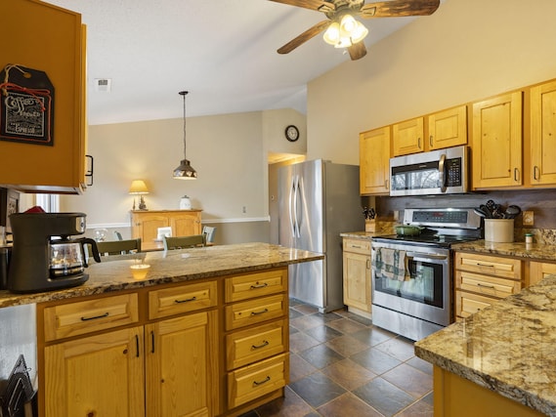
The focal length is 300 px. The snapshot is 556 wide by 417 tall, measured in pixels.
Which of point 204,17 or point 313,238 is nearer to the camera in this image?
point 204,17

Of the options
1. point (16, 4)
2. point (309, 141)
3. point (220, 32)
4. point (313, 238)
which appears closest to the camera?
point (16, 4)

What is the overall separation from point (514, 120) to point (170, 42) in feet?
10.2

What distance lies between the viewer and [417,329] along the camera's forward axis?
8.85 feet

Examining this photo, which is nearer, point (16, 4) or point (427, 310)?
point (16, 4)

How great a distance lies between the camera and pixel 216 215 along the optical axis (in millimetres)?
6272

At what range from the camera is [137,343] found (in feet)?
4.69

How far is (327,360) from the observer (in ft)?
7.95

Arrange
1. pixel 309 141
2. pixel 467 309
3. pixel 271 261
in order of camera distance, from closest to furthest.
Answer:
pixel 271 261
pixel 467 309
pixel 309 141

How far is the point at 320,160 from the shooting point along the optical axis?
3.51 m

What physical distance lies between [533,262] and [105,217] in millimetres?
6063

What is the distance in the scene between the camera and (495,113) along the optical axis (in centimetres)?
242

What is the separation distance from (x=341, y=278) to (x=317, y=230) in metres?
0.69

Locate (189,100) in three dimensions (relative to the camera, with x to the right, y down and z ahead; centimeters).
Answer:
(-147, -180, 493)

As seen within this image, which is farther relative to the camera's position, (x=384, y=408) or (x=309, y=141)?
(x=309, y=141)

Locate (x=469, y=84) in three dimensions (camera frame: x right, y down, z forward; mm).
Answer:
(1877, -1216, 2905)

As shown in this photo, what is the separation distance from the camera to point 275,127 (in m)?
6.60

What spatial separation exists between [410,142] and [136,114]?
15.1 ft

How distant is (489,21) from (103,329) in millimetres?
3837

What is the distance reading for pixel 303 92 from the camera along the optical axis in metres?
5.46

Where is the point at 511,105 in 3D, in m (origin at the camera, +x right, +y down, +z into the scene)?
(1.83, -0.80, 2.32)

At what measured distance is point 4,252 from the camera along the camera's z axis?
48.7 inches

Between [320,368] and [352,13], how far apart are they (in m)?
2.63
